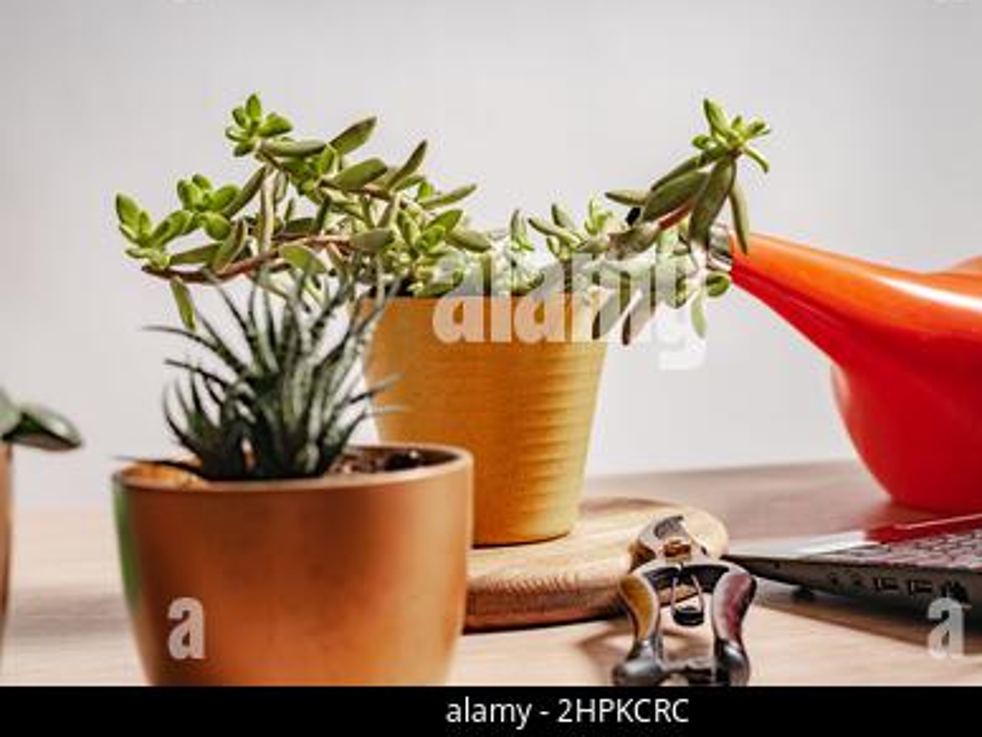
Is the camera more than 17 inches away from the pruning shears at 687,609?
Yep
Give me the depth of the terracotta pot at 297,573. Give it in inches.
33.2 inches
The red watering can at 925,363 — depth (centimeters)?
127.6 centimeters
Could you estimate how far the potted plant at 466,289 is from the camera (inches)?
42.6 inches
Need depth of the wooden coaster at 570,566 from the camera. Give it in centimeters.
104.7 centimeters
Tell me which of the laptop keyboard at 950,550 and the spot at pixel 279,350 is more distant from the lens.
The laptop keyboard at 950,550
